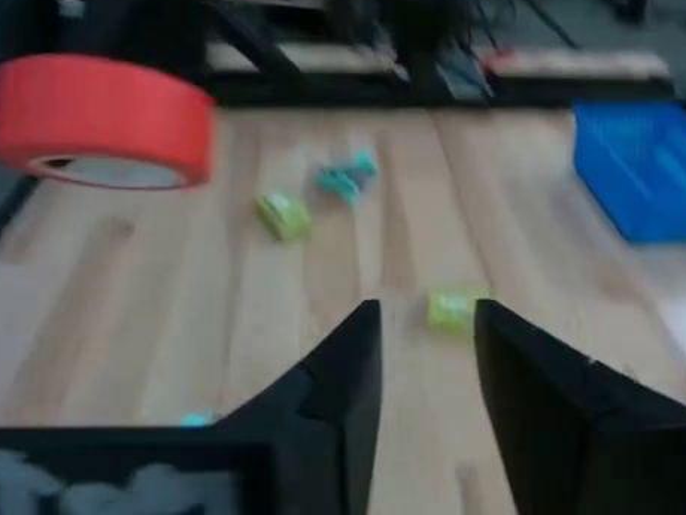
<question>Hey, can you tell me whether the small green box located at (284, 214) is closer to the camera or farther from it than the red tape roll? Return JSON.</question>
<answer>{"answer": "farther"}</answer>
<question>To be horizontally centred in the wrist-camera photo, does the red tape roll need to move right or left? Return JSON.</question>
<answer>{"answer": "right"}</answer>
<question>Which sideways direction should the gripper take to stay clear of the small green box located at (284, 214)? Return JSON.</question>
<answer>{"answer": "right"}</answer>
